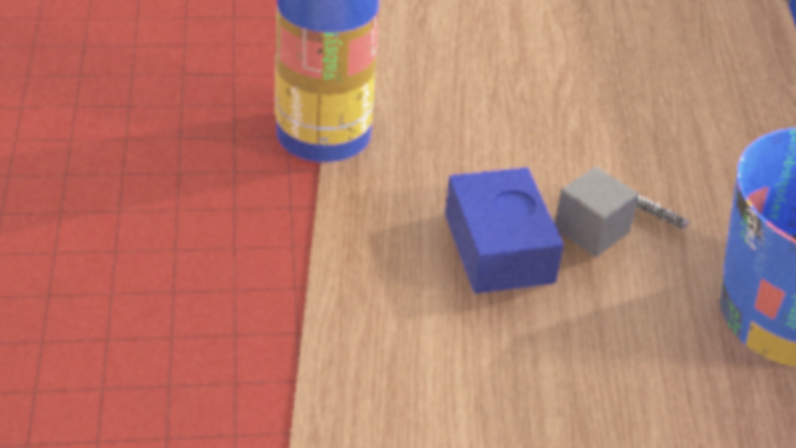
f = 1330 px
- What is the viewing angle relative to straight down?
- ~47 deg
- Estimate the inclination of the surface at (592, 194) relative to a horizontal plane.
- ~1 deg
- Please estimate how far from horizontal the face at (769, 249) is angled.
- ~84 deg
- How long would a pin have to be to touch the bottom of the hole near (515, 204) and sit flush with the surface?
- ~0.3 cm
